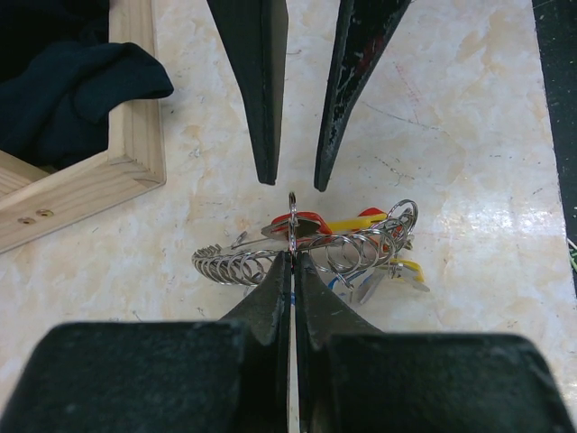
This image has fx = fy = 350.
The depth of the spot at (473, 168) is 226 mm.
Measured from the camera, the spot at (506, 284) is 198 mm away.
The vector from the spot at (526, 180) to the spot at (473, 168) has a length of 30 mm.
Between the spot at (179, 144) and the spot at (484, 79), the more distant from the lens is the spot at (179, 144).
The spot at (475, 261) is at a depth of 207 mm.
